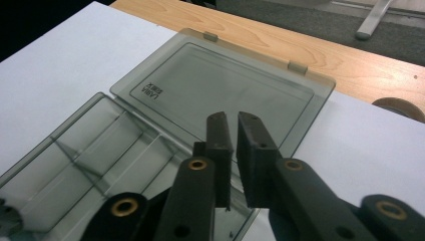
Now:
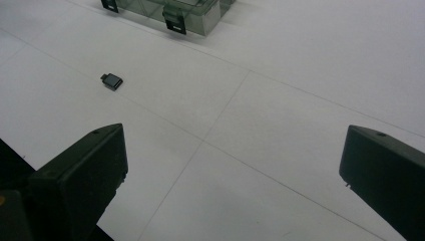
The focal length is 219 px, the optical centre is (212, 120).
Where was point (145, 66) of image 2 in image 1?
out of view
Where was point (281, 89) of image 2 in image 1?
out of view
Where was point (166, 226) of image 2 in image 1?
out of view
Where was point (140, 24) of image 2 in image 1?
out of view
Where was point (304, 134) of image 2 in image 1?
out of view
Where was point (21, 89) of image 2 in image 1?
out of view
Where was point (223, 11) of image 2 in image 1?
out of view
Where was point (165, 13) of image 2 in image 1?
out of view
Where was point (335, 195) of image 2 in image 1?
out of view
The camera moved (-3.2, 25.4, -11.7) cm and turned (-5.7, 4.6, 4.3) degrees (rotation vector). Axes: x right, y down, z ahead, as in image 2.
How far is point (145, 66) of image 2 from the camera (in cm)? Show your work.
Same point in image 1: out of view, so can't triangulate
Estimated depth: about 25.8 cm
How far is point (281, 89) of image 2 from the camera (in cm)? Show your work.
Same point in image 1: out of view, so can't triangulate
Estimated depth: about 22.0 cm
